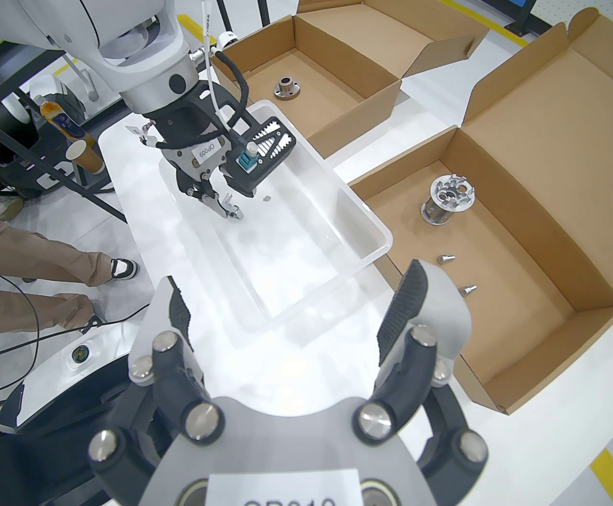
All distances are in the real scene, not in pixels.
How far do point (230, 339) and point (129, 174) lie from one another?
0.396 m

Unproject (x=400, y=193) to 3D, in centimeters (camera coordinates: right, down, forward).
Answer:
(16.3, -9.4, 37.6)

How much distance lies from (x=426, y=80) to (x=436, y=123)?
50.25 inches

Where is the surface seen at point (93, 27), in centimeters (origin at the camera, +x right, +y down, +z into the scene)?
(-14.6, -15.8, 13.9)

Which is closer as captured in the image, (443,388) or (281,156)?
(443,388)

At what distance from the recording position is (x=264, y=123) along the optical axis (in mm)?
218

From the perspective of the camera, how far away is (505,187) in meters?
0.309

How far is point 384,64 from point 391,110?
0.253 feet

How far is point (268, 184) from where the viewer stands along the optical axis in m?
0.410

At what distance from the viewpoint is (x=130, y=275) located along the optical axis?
1.065 m

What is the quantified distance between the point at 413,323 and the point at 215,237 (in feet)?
1.180

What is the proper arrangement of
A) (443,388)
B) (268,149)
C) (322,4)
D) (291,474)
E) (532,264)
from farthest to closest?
(322,4) → (532,264) → (268,149) → (443,388) → (291,474)

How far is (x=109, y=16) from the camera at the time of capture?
14.0 cm

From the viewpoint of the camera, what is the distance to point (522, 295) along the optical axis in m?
0.305

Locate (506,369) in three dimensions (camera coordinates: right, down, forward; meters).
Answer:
(0.265, 0.153, 0.281)

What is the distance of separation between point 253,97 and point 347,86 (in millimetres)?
202

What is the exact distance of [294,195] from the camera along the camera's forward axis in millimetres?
397

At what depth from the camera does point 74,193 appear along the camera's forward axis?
130.2cm

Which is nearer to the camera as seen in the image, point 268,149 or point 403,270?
point 268,149

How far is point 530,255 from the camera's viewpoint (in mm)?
320

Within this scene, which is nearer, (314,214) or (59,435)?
(314,214)

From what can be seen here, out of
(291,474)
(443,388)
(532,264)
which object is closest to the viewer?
(291,474)

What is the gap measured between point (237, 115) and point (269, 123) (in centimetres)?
3.0
